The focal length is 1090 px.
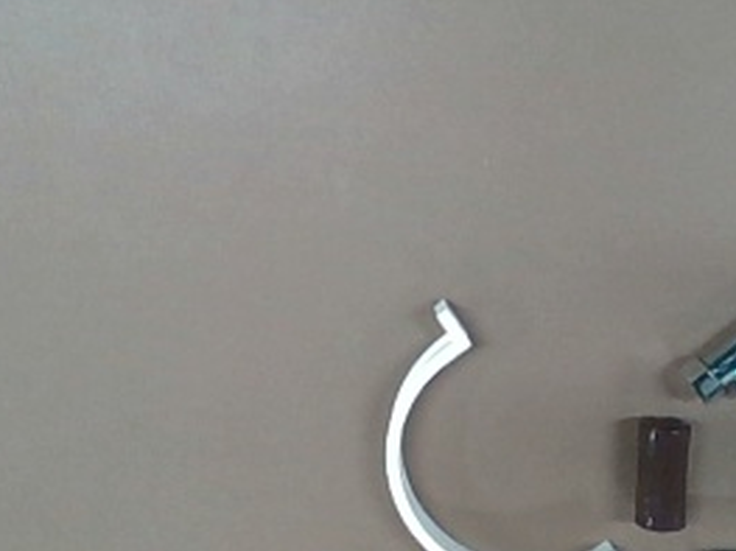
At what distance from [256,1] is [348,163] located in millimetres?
103

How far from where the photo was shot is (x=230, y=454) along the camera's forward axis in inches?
25.67

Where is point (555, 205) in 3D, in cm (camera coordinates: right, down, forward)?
(10.7, -4.0, 61.2)

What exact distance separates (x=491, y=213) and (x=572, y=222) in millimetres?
46

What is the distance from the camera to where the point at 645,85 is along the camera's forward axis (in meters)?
0.598

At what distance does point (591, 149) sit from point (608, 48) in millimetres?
56

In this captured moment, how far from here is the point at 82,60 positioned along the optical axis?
0.625 meters

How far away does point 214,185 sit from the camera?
0.629m

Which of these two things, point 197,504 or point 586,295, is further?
point 197,504

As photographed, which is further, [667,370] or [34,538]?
[34,538]

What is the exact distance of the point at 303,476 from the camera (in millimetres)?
650

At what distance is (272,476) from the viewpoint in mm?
652

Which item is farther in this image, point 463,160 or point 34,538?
point 34,538

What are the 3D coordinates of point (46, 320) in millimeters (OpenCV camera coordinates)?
(-190, 27, 650)

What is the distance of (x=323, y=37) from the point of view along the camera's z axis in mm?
611

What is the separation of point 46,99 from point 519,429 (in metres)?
0.333

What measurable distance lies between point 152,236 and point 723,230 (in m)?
0.327

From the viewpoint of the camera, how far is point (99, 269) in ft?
2.108

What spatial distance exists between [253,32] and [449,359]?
214mm

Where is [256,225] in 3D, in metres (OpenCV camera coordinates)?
(-0.064, -0.029, 0.630)

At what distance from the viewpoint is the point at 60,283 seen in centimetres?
64.6
